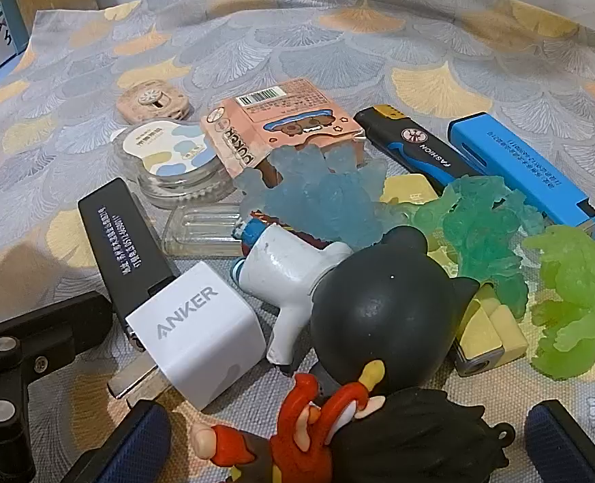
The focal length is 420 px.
(1) Camera-to-surface at column 185, row 134 range (m)?
Solution: Relative to the camera, the surface at column 185, row 134 sits at a depth of 0.181 meters.
(2) Can you tell how far the surface at column 363, row 340 is from the camera (m)?
Solution: The distance from the camera to the surface at column 363, row 340 is 0.093 meters.
(3) Depth-wise, the surface at column 519, row 150 or the surface at column 27, row 207: which comes first?
Solution: Of the surface at column 519, row 150 and the surface at column 27, row 207, nearest the camera position is the surface at column 519, row 150.
